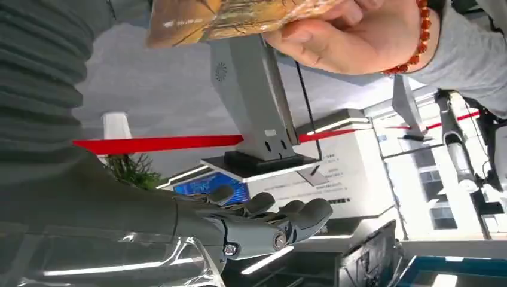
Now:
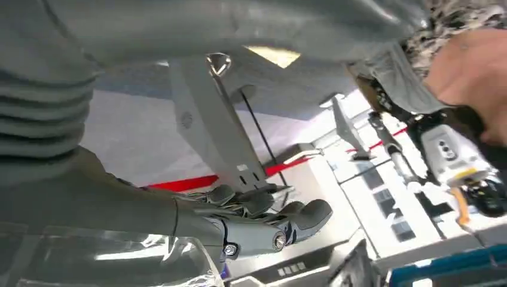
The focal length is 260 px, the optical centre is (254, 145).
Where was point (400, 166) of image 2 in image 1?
[457, 160]
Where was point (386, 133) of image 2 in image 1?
[450, 117]
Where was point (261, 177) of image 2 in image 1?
[289, 145]
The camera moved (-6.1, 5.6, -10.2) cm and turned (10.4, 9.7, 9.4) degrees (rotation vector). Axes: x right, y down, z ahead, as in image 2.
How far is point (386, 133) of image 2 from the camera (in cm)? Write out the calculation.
In image 1: (450, 117)
Lens distortion: small
With the camera's turn undone = (450, 117) rotated by (-10.4, -9.7, -9.4) degrees = (384, 140)
Disparity in y = 140 − 133 = 7 px, too small to triangulate
Depth by eye ≈ 197.7 cm
